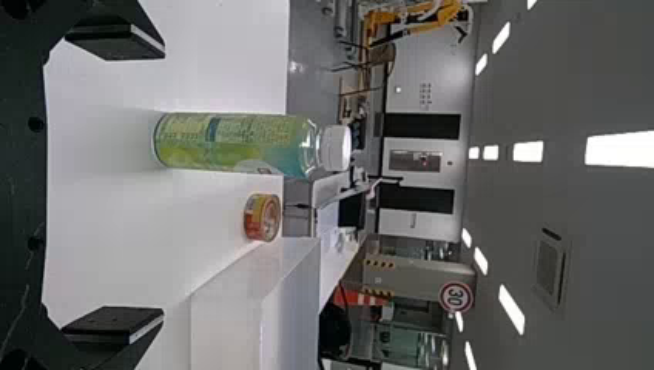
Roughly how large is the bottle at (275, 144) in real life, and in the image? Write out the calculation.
Real span: about 18.6 cm
Edges: (153, 135), (350, 151)
Apparent span = sqrt((350 - 153)^2 + (151 - 135)^2) = 198 px
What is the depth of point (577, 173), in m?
3.418
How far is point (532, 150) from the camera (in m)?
4.625
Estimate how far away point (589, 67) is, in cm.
336.5
